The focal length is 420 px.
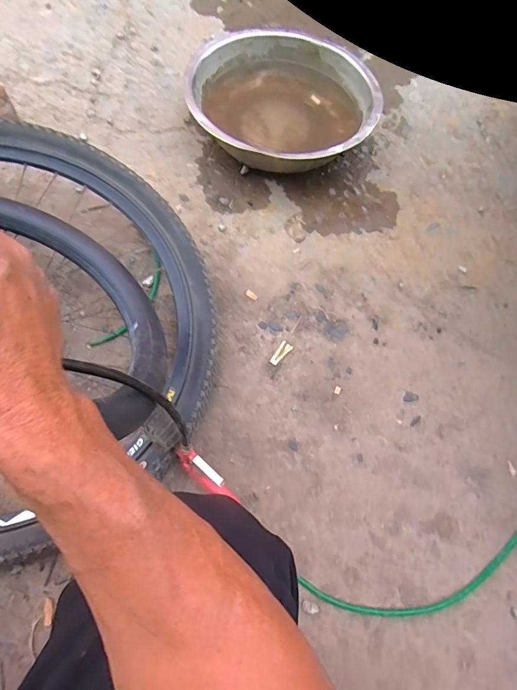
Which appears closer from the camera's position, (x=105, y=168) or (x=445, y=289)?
(x=105, y=168)

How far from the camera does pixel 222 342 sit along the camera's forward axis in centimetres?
71.0

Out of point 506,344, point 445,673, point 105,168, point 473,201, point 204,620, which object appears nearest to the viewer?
point 204,620

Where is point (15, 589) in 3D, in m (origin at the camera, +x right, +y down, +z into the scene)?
(-0.330, 0.330, 0.562)

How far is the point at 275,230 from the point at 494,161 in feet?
1.789

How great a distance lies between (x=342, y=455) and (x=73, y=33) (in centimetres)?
120.4

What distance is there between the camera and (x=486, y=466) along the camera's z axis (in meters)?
0.664

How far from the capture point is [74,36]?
1051mm

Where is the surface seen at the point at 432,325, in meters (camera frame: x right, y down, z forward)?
(0.316, -0.036, 0.755)

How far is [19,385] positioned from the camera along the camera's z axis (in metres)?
0.185

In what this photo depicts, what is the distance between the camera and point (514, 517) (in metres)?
0.634

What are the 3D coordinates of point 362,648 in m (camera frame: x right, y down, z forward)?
(0.139, 0.406, 0.555)

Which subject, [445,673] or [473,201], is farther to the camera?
[473,201]

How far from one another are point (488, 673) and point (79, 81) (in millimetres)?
1352

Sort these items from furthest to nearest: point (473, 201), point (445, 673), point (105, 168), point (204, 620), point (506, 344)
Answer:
point (473, 201) → point (506, 344) → point (105, 168) → point (445, 673) → point (204, 620)

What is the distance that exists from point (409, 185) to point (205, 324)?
0.557 metres

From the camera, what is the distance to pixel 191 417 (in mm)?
621

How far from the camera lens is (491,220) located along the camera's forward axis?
2.827ft

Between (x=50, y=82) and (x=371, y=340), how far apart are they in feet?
3.077

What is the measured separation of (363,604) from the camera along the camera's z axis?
0.578 m

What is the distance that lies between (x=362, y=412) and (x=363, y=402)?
0.016 metres

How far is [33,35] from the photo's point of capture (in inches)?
41.41
